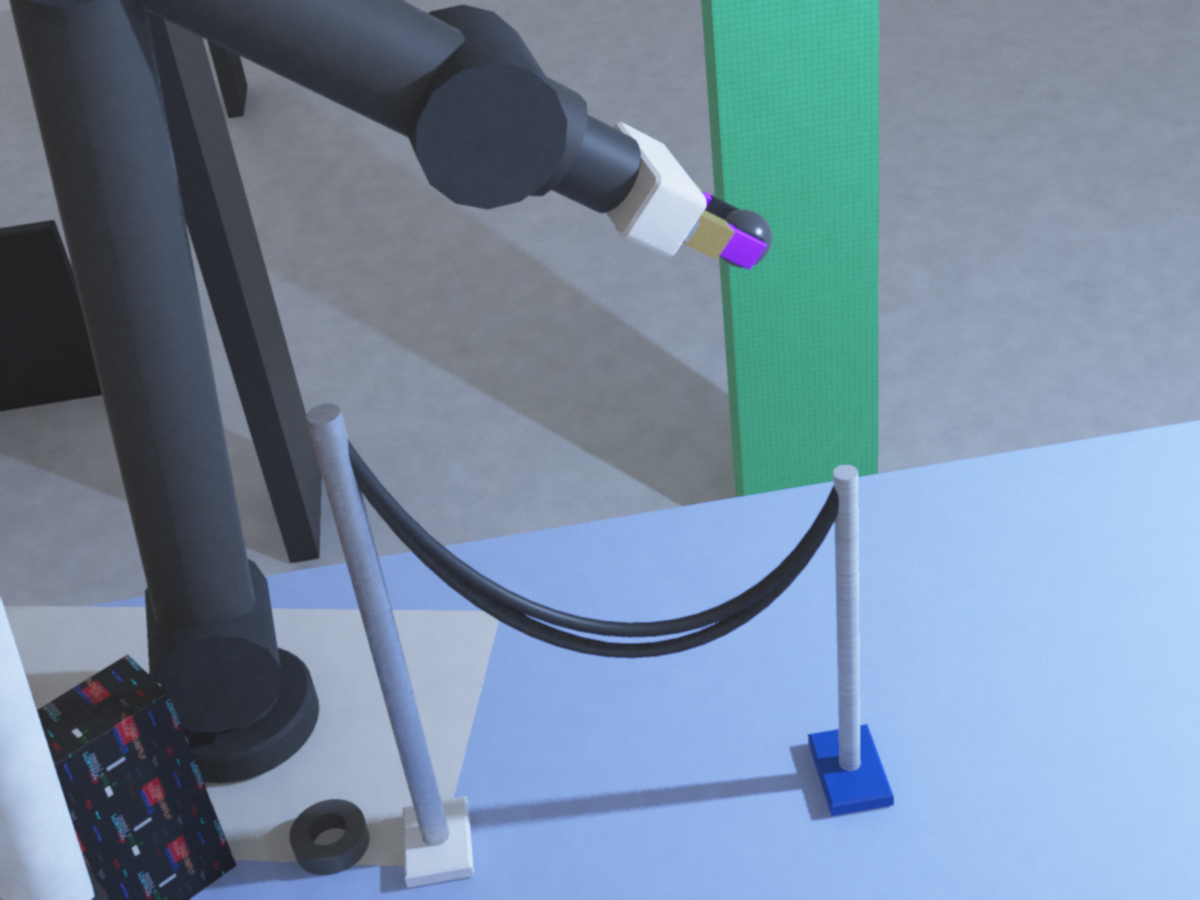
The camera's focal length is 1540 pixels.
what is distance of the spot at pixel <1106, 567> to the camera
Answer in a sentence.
Along the camera's viewing axis, the spot at pixel <1106, 567> is 1.42 m out.

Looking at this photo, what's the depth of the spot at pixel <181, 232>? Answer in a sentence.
The range from the camera to the spot at pixel <181, 232> is 1.08 m.

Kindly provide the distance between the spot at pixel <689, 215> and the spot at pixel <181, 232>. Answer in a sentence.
The Euclidean distance from the spot at pixel <689, 215> to the spot at pixel <181, 232> measures 0.37 m.

